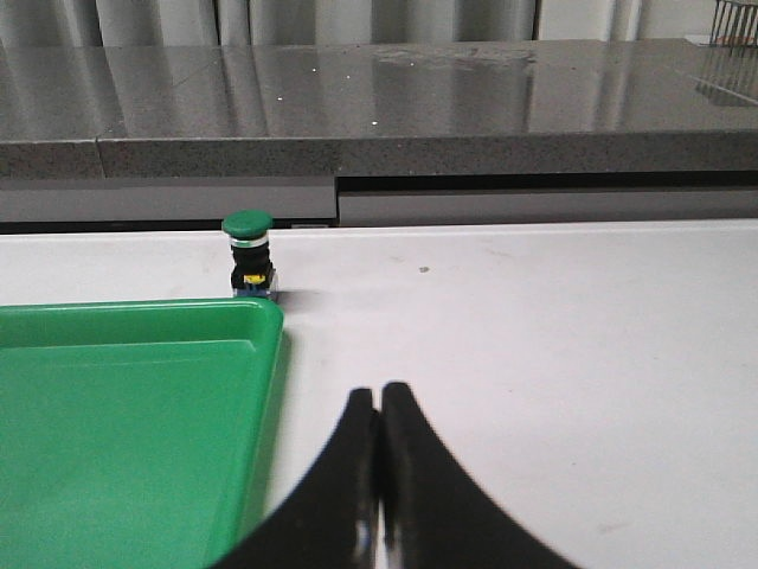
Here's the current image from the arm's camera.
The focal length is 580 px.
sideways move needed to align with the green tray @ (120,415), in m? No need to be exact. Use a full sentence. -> The lateral move that lines the hand up with the green tray @ (120,415) is 0.16 m left.
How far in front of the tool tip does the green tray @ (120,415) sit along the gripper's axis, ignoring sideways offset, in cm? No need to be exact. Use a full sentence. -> For the fingertips to be even with the green tray @ (120,415), the arm must advance 21 cm.
